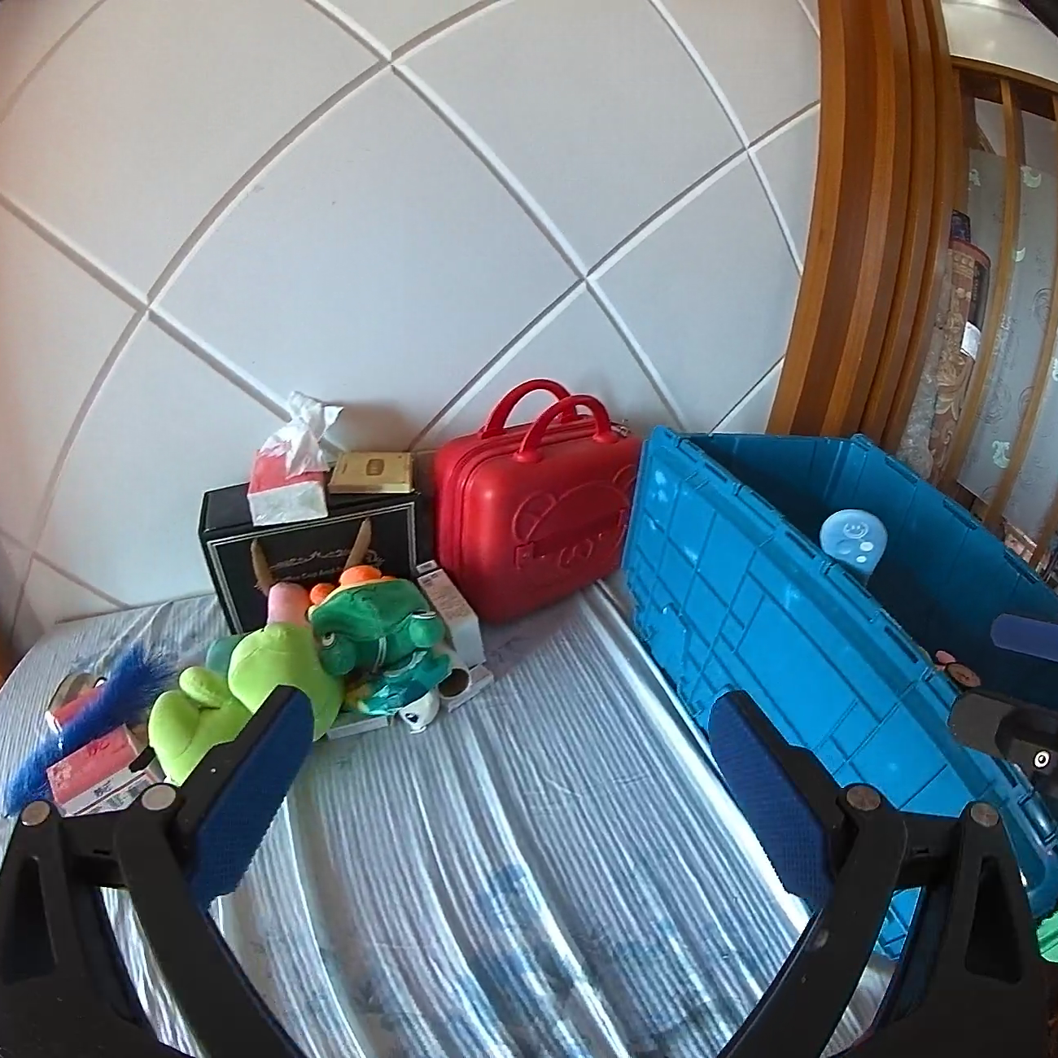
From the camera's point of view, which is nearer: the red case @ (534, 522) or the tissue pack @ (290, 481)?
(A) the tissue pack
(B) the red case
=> A
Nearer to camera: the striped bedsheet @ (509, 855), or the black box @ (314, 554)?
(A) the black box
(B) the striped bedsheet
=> B
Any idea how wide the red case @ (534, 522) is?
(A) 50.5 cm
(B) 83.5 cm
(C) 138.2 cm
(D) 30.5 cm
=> D
